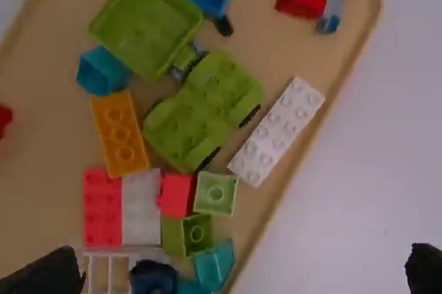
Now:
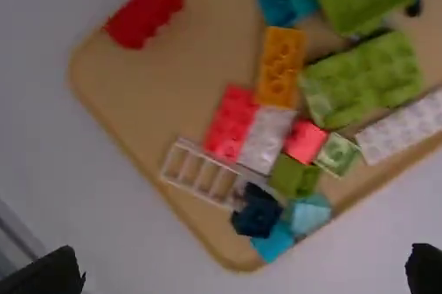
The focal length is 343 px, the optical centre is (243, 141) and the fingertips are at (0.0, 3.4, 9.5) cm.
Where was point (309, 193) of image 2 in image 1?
[209, 243]
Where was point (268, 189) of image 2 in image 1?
[161, 259]
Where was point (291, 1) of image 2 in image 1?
[98, 69]
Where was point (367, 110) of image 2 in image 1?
[220, 136]
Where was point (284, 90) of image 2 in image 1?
[133, 152]
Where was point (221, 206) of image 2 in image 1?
out of view
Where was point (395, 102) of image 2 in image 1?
[243, 117]
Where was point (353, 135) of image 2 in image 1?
[225, 167]
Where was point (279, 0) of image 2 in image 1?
[90, 72]
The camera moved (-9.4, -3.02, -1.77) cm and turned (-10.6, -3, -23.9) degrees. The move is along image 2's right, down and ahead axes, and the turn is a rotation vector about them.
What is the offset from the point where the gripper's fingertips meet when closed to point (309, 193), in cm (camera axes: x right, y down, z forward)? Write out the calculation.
In image 1: (209, 243)
Lens distortion: small
Corrected for the turn = (209, 243) rotated by (10.6, 3, 23.9) degrees = (203, 160)
Shift in x = 203 - 309 = -106 px
Pixels from centre = 203 - 243 = -40 px
Depth = (focal length * move right - pixels from centre * move ahead) / shift = (343 * (-9.4) - (-40) * (-1.77)) / (-106) = (-3224.2 - 70.8) / (-106) = -3295 / (-106) = 31.1 cm
Right of the camera = (x - centre x) * depth / focal length = (309 - 243) * 31.1 / 343 = 6.0 cm
Down from the camera = (y - centre y) * depth / focal length = (193 - 141) * 31.1 / 343 = 4.7 cm
Offset = (right, down, depth) - fingertips = (6.0, 4.7, 31.1) - (0.0, 3.4, 9.5) = (6.0, 1.3, 21.6) cm
Would closing now pinch that exact spot? no
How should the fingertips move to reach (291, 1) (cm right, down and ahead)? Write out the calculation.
In image 1: (98, 69)
Lens distortion: small
Corrected for the turn = (98, 69) rotated by (10.6, 3, 23.9) degrees = (166, -50)
Shift in x = 166 - 291 = -125 px
Pixels from centre = 166 - 243 = -77 px
Depth = (focal length * move right - pixels from centre * move ahead) / shift = (343 * (-9.4) - (-77) * (-1.77)) / (-125) = (-3224.2 - 136.29) / (-125) = -3360.49 / (-125) = 26.9 cm
Right of the camera = (x - centre x) * depth / focal length = (291 - 243) * 26.9 / 343 = 3.8 cm
Down from the camera = (y - centre y) * depth / focal length = (1 - 141) * 26.9 / 343 = -11.0 cm
Offset = (right, down, depth) - fingertips = (3.8, -11.0, 26.9) - (0.0, 3.4, 9.5) = (3.8, -14.4, 17.4) cm
Would closing now pinch that exact spot? no
